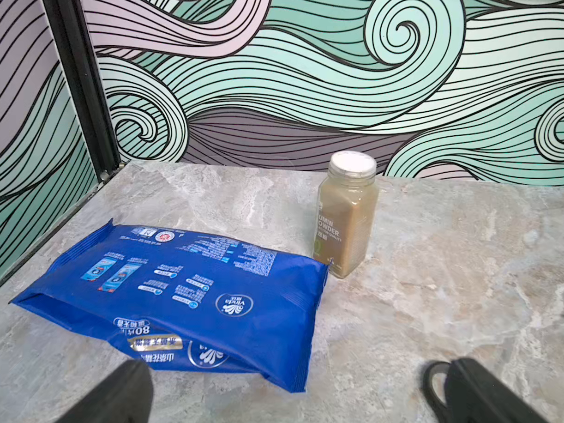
Q1. depth from camera for the blue pouch
Tell me briefly.
A1. I'd say 230 mm.

Q2. How wide must the gripper open to fit around the blue pouch? Tell me briefly.
A2. Somewhere near 119 mm.

Q3. length the blue pouch please
Tell me briefly.
A3. Best guess, 217 mm.

